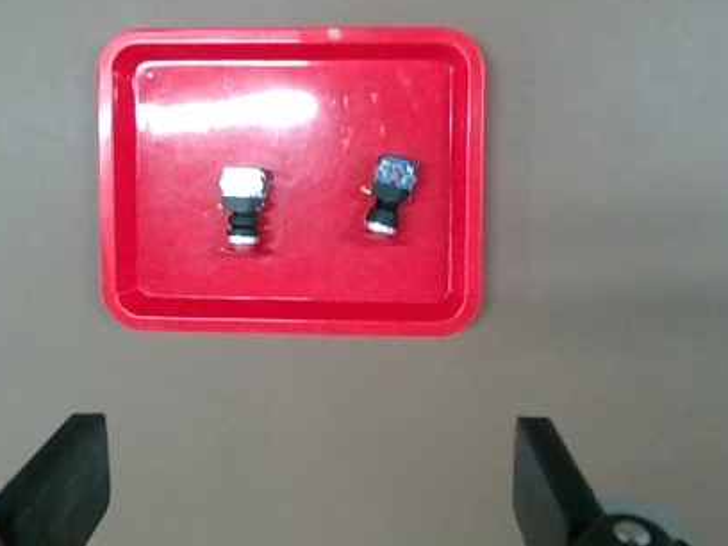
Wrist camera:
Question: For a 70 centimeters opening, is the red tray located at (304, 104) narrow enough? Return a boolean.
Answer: true

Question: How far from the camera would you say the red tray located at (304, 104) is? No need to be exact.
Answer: 24 inches, roughly.

